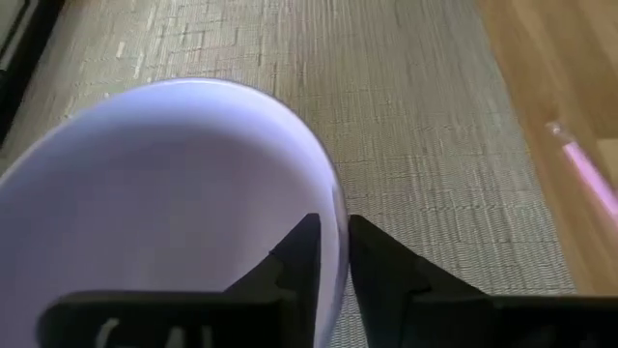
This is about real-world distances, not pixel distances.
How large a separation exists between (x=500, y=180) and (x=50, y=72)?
37.8 centimetres

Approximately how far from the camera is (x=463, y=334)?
4.1 centimetres

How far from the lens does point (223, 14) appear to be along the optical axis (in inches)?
11.41

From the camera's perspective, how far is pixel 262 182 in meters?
0.140

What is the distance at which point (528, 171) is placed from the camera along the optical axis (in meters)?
0.194

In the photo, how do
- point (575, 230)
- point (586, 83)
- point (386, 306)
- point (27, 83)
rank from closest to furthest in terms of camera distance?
1. point (386, 306)
2. point (575, 230)
3. point (586, 83)
4. point (27, 83)

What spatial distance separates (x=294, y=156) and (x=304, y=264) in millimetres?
64

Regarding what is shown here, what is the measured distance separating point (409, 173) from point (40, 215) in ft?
0.622

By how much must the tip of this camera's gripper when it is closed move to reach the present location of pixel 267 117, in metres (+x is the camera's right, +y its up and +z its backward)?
(-0.028, 0.043, -0.016)

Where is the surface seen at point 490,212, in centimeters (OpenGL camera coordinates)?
(10.7, -2.1, -18.6)

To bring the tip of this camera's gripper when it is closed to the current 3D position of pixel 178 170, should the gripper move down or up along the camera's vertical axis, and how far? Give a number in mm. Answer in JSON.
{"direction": "up", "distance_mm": 22}

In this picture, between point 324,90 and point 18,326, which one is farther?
point 324,90

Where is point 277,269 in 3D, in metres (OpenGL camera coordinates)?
(-0.007, -0.020, -0.067)

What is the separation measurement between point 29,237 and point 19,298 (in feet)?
0.074

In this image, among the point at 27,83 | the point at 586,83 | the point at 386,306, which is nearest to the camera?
the point at 386,306

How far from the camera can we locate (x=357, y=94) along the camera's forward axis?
0.766 ft

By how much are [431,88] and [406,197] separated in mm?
90

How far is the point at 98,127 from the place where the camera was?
0.130 m

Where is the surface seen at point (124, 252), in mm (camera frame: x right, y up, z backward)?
(-84, -34, -139)

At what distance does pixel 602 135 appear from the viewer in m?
0.200

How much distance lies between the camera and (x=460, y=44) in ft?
0.806

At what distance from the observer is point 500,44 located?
242 mm

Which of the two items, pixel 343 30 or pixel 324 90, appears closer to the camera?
pixel 324 90

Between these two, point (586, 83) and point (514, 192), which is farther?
point (586, 83)

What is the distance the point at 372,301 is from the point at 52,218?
0.131 metres

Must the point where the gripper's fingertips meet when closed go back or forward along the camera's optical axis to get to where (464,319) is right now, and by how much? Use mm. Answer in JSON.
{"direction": "back", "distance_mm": 69}

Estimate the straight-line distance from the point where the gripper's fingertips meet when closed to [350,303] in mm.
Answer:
81
